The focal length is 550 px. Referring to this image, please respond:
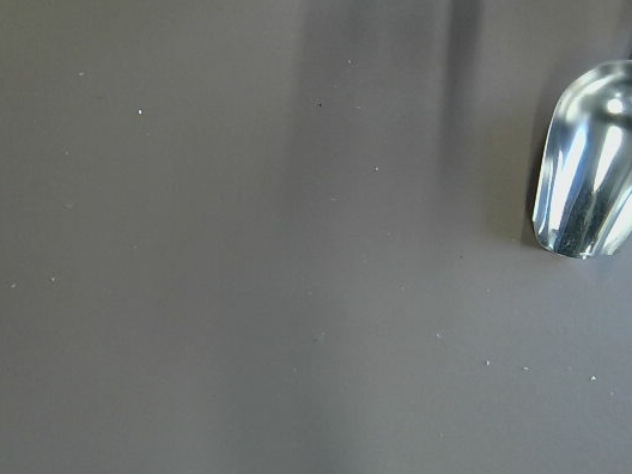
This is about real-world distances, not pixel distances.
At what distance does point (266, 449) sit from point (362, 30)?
346 millimetres

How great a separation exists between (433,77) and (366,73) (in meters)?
0.055

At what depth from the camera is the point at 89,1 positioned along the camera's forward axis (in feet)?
1.577

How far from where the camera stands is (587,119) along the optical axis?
1.349 feet

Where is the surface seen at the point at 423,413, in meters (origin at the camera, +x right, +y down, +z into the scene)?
(0.083, 0.136, 0.423)

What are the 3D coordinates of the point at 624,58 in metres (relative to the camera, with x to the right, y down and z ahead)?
(0.250, -0.145, 0.438)

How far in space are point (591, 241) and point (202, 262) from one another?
30.2 centimetres

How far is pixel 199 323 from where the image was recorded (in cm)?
44.4

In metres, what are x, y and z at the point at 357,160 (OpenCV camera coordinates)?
(0.034, -0.062, 0.447)

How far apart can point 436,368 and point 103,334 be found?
26.5 cm

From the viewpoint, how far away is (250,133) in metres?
0.457

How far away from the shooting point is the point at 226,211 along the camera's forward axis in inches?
17.78

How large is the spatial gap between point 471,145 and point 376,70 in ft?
0.326

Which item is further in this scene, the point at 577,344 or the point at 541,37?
the point at 541,37

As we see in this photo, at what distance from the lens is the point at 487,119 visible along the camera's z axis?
1.451ft

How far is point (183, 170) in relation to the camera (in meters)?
0.458

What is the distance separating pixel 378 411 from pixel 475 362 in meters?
0.084

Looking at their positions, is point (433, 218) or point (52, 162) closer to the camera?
point (433, 218)

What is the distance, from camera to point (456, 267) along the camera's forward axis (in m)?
0.432

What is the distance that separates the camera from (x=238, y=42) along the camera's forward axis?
0.466 m
